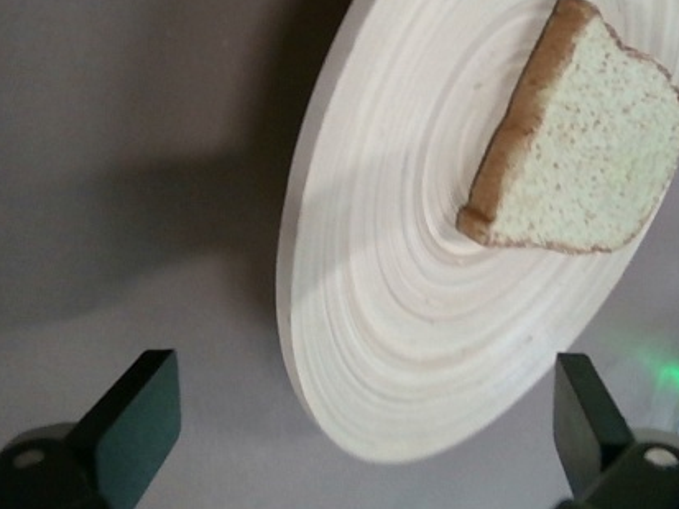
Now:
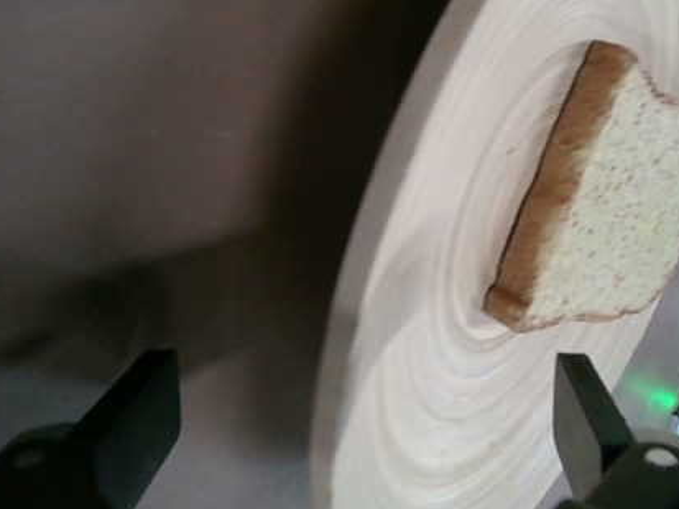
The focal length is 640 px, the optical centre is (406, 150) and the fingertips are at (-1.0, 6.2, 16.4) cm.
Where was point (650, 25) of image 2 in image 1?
out of view
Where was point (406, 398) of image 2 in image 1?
[375, 283]
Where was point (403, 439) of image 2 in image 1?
[373, 318]
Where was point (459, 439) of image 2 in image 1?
[430, 335]
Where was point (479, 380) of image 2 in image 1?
[451, 289]
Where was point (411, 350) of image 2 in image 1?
[380, 244]
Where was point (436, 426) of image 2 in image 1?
[406, 317]
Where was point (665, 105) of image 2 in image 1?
[632, 58]
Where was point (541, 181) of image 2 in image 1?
[510, 117]
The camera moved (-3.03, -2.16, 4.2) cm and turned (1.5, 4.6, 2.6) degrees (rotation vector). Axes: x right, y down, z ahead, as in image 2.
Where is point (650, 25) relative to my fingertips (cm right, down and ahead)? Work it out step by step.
Match in image 1: out of view, so can't triangulate
Estimated depth ≈ 28.5 cm
Right of the camera = (x - centre x) · depth / focal length = (650 - 406) · 28.5 / 640 = 10.9 cm
Down from the camera = (y - centre y) · depth / focal length = (25 - 150) · 28.5 / 640 = -5.6 cm
From the fingertips = (right, down, depth) - fingertips = (10.9, -5.6, 28.5) - (-1.0, 6.2, 16.4) = (11.9, -11.8, 12.1) cm
Would the fingertips close on that exact spot? no
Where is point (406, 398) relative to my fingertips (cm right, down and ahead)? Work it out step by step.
Match in image 1: (375, 283)
Lens distortion: small
Corrected for the turn = (375, 283) rotated by (-1.5, -4.6, -2.6) degrees = (329, 304)
Parallax in y = 304 - 398 = -94 px
Pixels from centre = 304 - 150 = 154 px
Depth = (focal length · move down - pixels from centre · move ahead) / parallax = (640 · (-2.16) - 154 · 4.2) / (-94) = (-1382.4 - 646.8) / (-94) = -2029.2 / (-94) = 21.6 cm
Right of the camera = (x - centre x) · depth / focal length = (406 - 406) · 21.6 / 640 = 0.0 cm
Down from the camera = (y - centre y) · depth / focal length = (398 - 150) · 21.6 / 640 = 8.4 cm
From the fingertips = (right, down, depth) - fingertips = (0.0, 8.4, 21.6) - (-1.0, 6.2, 16.4) = (1.0, 2.2, 5.2) cm
Would the fingertips close on that exact spot? no
